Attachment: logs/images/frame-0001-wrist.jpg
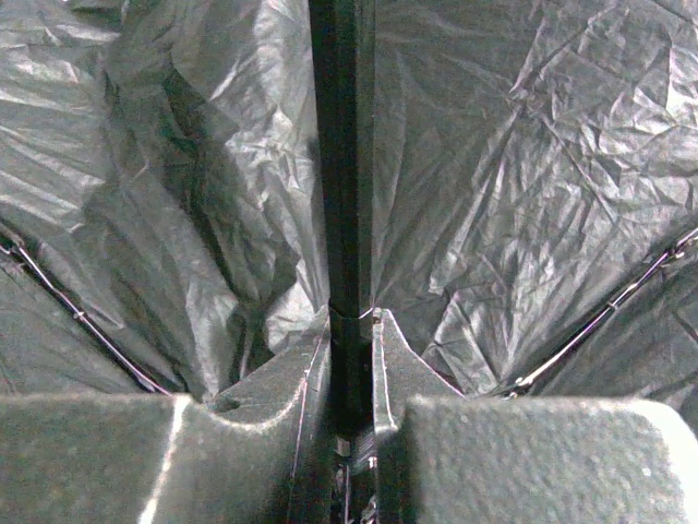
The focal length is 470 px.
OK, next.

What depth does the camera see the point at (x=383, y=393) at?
82 mm
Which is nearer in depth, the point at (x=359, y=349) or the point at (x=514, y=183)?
the point at (x=359, y=349)
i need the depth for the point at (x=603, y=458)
31 mm
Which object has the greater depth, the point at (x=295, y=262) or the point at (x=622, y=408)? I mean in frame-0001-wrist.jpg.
the point at (x=295, y=262)
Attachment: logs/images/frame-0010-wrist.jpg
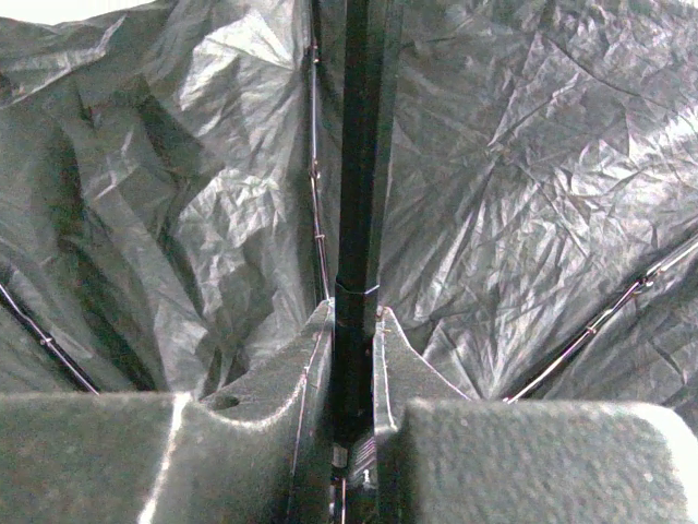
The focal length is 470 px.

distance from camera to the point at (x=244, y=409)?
72 mm
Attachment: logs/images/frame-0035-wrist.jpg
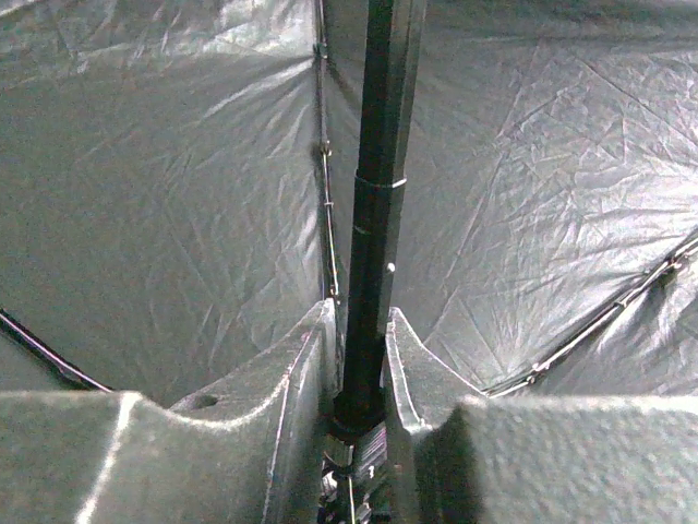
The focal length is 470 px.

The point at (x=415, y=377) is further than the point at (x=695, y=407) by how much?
56 mm
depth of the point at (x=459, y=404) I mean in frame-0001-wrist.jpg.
34 mm
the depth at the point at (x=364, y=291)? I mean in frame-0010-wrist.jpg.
108 mm
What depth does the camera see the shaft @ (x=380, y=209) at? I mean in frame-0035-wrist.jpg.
92 mm
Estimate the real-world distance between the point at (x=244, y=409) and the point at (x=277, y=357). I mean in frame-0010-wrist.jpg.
31 mm
